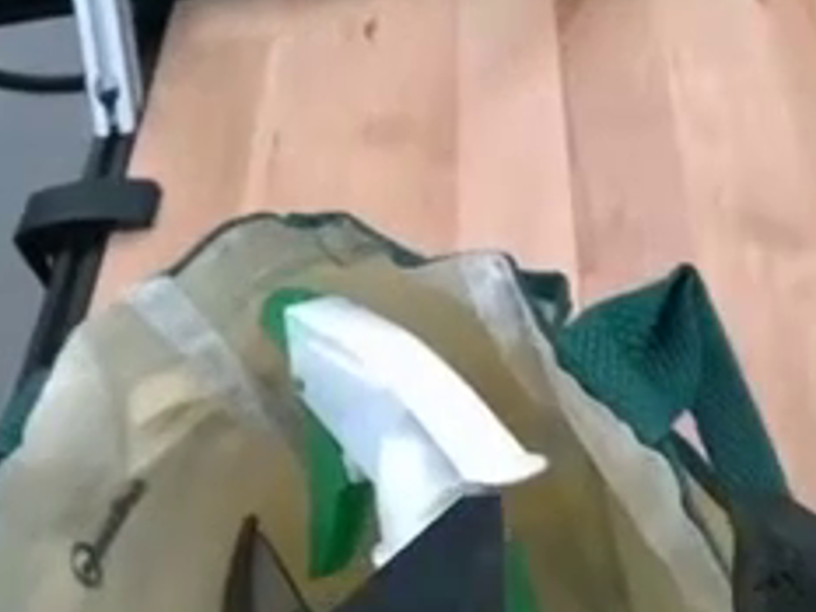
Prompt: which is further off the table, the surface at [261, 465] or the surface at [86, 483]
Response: The surface at [86, 483].

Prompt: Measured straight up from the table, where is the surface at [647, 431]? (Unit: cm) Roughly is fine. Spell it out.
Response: Sixteen centimetres.

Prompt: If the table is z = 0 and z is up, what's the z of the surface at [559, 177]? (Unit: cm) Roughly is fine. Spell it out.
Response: Zero centimetres.

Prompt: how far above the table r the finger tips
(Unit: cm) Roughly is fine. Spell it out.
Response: Twenty-two centimetres.

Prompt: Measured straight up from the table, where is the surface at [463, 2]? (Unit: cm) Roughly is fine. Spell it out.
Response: Zero centimetres.

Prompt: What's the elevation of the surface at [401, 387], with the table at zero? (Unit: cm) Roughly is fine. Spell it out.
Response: Fifteen centimetres.

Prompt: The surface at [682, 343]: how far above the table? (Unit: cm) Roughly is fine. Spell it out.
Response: Sixteen centimetres.

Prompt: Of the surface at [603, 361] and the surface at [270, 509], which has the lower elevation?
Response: The surface at [270, 509].

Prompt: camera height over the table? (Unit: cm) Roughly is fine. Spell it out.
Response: Thirty-one centimetres.

